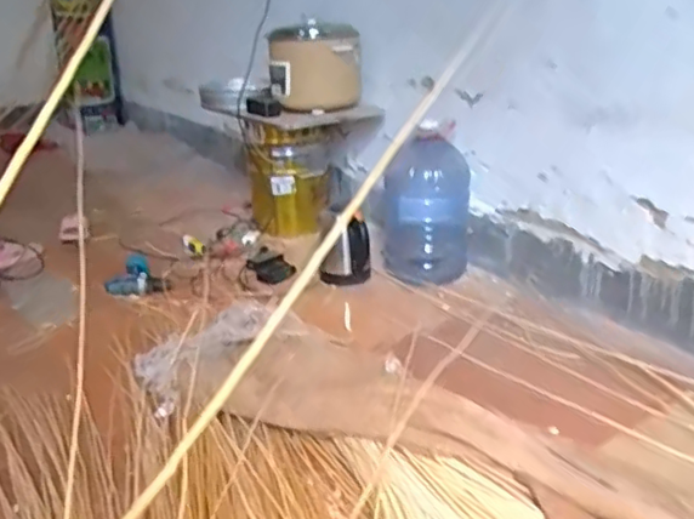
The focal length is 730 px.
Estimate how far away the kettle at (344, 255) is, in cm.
192.5
